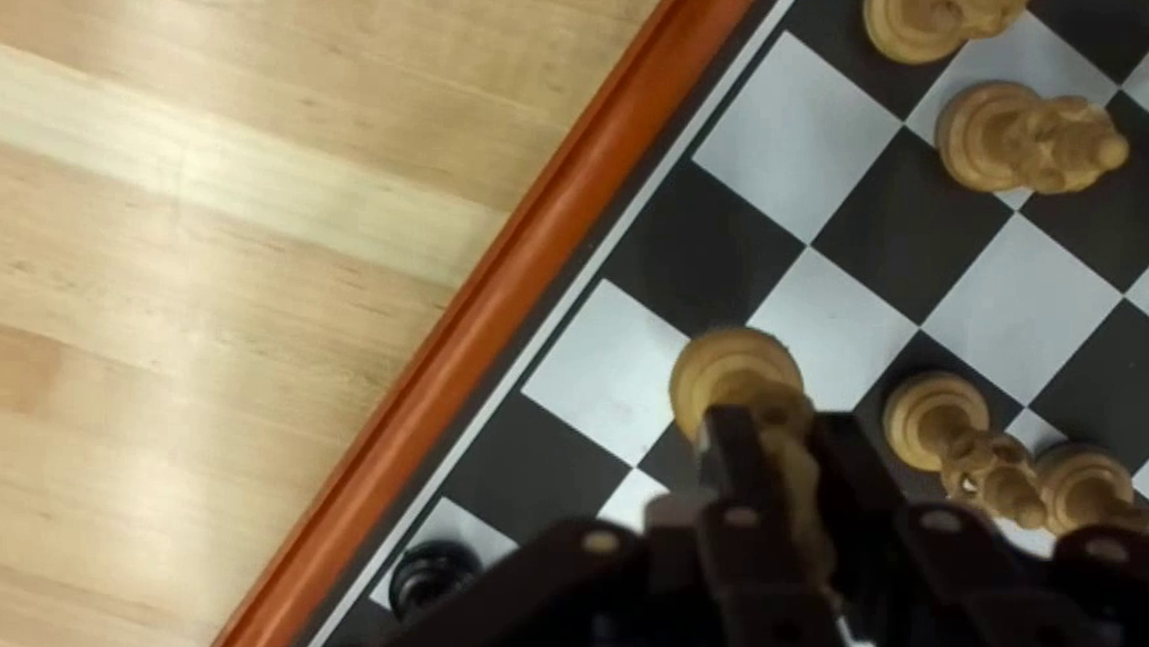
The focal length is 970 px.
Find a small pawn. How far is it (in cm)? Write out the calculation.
Location: (1014, 138)
Endpoints: (1030, 187), (1034, 92)
Apparent size = √((1034 - 1030)² + (187 - 92)²) = 95 px
True size ≈ 2.1 cm
Depth = focal length × true size / apparent size = 970 × 2.1 / 95 = 21.4 cm
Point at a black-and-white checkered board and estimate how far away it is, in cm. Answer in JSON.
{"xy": [1108, 301], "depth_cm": 26.5}
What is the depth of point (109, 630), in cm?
31.3
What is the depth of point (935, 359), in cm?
27.0
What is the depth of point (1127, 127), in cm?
25.4
